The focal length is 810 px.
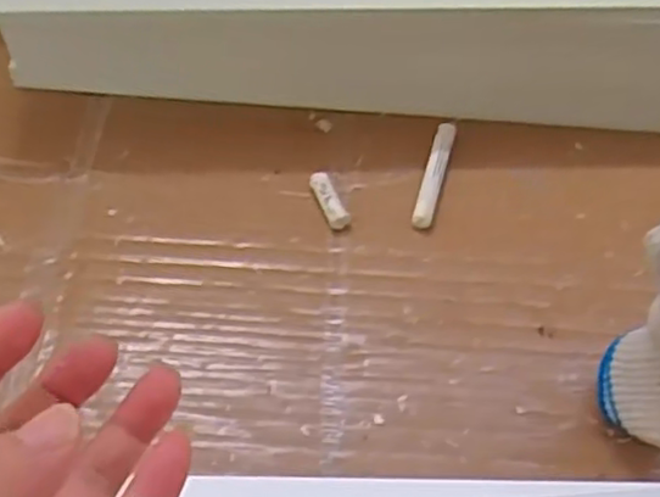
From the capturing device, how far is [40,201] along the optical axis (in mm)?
539

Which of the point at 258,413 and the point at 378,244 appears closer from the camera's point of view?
the point at 258,413

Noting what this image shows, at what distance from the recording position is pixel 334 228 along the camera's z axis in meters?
0.527

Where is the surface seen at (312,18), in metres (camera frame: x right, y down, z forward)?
(-0.012, -0.161, 0.570)

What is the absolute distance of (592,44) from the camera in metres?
0.575

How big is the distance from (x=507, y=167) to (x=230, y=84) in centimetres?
20.8

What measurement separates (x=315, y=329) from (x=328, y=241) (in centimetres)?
6.8

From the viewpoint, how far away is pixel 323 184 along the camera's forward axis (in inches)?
21.31

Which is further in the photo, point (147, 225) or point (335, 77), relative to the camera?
point (335, 77)

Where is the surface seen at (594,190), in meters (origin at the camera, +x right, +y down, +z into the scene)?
(0.182, -0.040, 0.557)

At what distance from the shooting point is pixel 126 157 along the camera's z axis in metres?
0.563

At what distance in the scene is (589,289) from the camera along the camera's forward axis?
50.6 cm

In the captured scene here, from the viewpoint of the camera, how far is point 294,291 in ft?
1.643

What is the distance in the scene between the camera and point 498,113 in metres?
0.601

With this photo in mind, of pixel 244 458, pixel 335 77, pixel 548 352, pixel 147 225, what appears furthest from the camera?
pixel 335 77

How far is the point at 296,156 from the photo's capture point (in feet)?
1.867

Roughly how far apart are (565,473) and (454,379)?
0.079 metres

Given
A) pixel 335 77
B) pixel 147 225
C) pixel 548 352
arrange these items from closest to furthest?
pixel 548 352 → pixel 147 225 → pixel 335 77

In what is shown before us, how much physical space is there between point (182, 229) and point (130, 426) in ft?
0.981

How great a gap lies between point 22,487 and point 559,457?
13.21 inches

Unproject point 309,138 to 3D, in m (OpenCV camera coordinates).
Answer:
(-0.015, -0.079, 0.584)

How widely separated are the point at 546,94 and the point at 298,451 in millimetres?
323

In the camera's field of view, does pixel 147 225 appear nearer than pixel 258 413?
No
